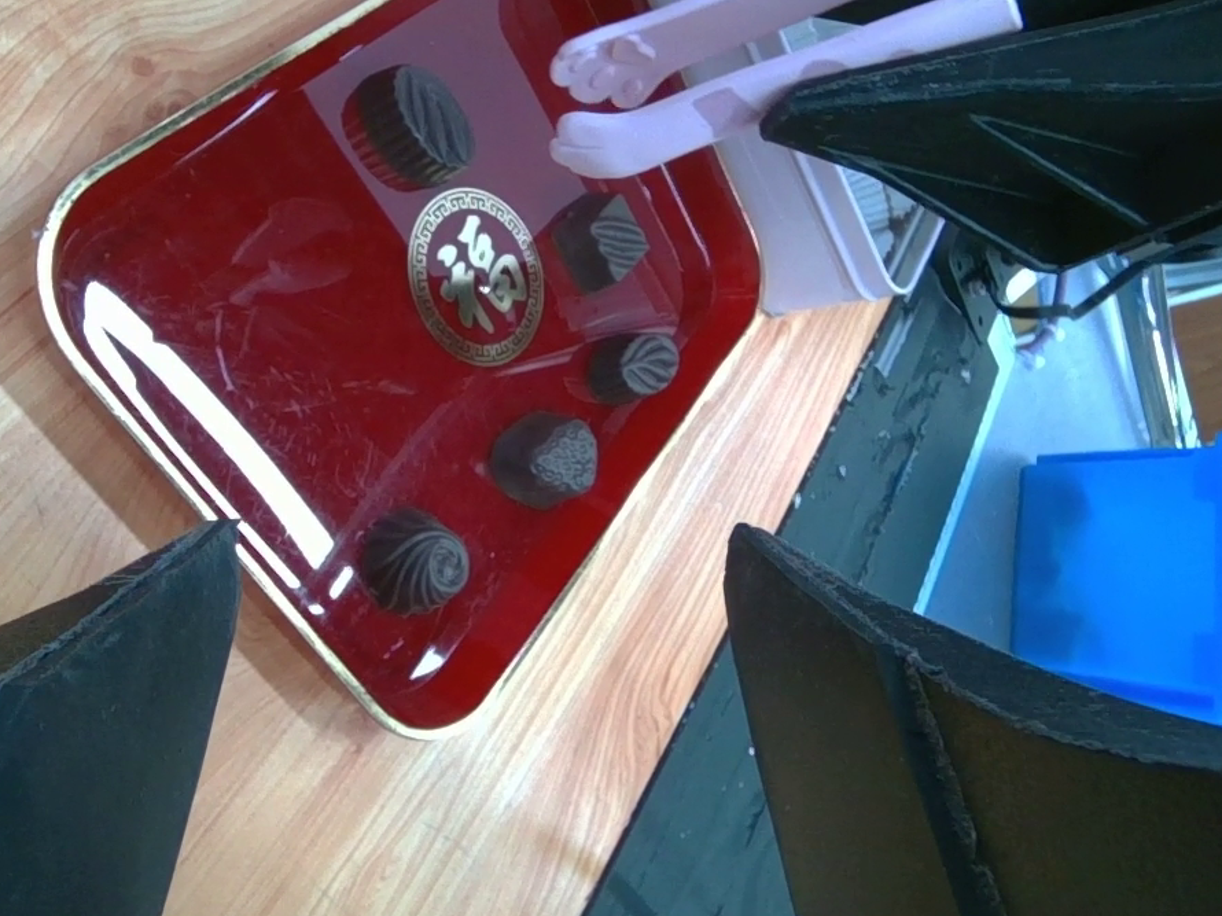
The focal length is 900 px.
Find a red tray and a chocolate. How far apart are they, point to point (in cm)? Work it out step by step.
Red tray: pixel (312, 394), depth ~ 23.6 cm
Chocolate: pixel (544, 449), depth ~ 27.2 cm
Difference in the image plane ~ 6.5 cm
Depth difference = 27.2 - 23.6 = 3.6 cm
Distance = sqrt(difference in the image plane**2 + depth difference**2) = sqrt(6.5**2 + 3.6**2) = 7.4 cm
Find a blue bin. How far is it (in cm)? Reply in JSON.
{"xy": [1141, 522], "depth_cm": 51.3}
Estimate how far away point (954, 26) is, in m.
0.167
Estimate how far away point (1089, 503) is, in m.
0.539
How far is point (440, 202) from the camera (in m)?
0.269
